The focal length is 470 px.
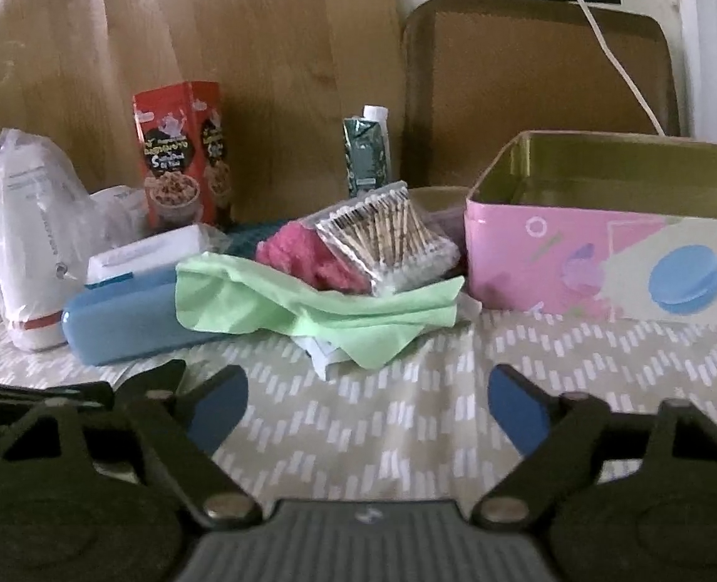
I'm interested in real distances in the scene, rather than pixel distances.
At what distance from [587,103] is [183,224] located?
19.87 inches

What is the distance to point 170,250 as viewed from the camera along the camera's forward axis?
29.5 cm

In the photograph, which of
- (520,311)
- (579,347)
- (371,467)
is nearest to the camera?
(371,467)

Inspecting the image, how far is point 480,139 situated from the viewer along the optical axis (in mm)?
528

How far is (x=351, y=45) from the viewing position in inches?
20.08

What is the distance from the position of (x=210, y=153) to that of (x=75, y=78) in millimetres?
302

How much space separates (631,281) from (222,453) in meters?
0.241

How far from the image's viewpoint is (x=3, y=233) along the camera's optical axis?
0.273 m

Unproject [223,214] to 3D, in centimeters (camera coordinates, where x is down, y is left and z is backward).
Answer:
(-9.1, 16.3, -54.0)

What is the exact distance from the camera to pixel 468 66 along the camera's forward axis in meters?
0.495

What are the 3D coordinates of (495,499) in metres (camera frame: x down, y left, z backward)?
(0.030, -0.019, -0.060)

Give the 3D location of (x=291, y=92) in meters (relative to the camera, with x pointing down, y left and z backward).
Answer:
(-0.248, 0.086, -0.544)

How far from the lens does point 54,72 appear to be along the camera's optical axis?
0.544m

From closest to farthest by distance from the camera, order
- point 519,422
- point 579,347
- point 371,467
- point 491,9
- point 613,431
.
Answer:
point 613,431
point 519,422
point 371,467
point 579,347
point 491,9

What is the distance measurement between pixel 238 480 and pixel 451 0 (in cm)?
53.8

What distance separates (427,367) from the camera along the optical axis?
0.243 meters

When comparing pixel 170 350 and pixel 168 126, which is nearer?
pixel 170 350

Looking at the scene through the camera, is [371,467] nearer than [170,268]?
Yes

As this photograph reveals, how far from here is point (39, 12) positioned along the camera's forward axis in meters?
0.494

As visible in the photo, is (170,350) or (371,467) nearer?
(371,467)

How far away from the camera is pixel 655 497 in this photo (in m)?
0.051

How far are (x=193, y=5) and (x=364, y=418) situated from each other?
0.556 m

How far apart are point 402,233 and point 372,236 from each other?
0.77 inches
